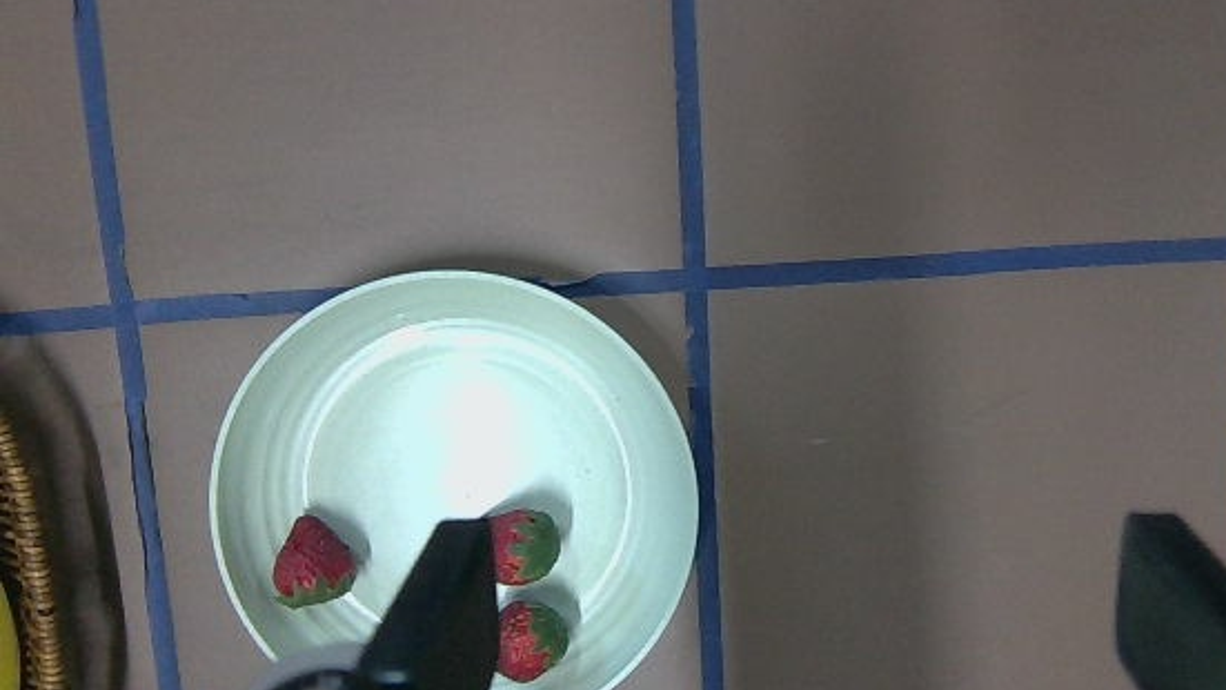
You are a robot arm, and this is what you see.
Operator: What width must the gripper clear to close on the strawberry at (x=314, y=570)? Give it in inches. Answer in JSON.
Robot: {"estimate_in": 1.2}
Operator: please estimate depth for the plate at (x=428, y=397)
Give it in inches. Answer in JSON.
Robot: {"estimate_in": 17.1}
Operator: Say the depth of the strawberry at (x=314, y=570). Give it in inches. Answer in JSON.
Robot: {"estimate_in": 16.5}
